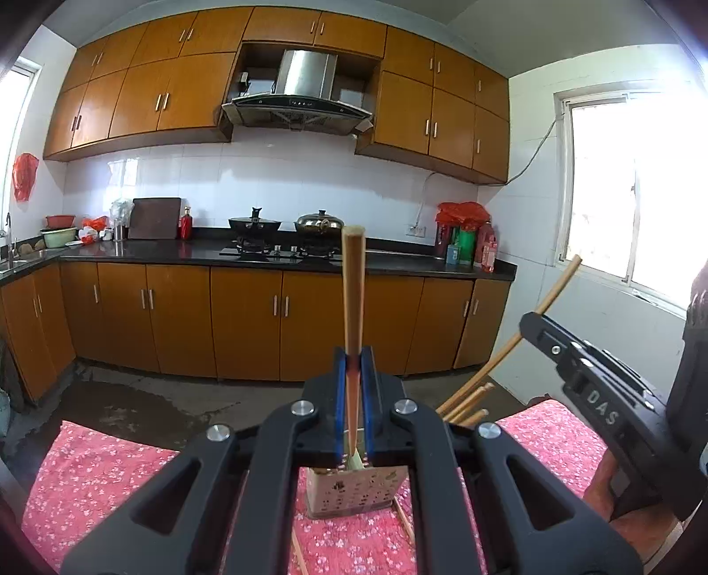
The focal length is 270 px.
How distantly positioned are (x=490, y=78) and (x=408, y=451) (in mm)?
2501

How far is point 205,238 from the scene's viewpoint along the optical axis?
5.552ft

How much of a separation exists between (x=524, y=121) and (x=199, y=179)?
2466 millimetres

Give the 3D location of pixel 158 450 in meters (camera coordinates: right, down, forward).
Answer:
(-0.346, 0.288, 0.326)

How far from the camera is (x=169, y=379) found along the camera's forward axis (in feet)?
4.473

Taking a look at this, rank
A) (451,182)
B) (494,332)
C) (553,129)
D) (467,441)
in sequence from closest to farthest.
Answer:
(467,441) → (553,129) → (494,332) → (451,182)

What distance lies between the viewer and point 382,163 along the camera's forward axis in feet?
6.194

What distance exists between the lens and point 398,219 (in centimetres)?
203.9

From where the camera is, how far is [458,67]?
4.616 ft

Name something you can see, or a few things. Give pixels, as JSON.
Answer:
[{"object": "chopstick", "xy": [353, 292]}]

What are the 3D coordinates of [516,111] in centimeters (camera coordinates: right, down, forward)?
(132.0, -142.6, 153.5)

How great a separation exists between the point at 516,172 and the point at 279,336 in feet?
6.666

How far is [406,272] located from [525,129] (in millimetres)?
1517

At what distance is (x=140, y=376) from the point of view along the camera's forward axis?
1.287 meters

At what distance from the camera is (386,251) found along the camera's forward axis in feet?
6.760

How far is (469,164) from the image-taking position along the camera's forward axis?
65.24 inches

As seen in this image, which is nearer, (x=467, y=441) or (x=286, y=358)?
(x=467, y=441)

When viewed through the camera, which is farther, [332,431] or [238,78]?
[238,78]
